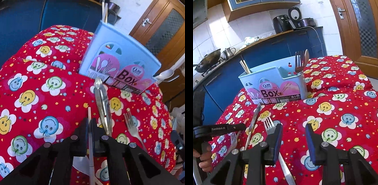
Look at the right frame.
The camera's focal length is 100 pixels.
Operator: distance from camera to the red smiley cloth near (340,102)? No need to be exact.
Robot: Roughly 0.19 m from the viewpoint.
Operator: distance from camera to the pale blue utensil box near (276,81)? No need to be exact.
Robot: Roughly 0.24 m from the viewpoint.
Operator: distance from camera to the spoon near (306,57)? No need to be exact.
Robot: Roughly 0.19 m from the viewpoint.
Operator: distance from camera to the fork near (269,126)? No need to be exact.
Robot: Roughly 0.22 m from the viewpoint.
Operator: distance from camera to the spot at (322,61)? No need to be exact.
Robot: Roughly 0.43 m from the viewpoint.
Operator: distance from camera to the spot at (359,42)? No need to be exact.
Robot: Roughly 0.86 m from the viewpoint.
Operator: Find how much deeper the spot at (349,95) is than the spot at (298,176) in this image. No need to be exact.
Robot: About 0.09 m.
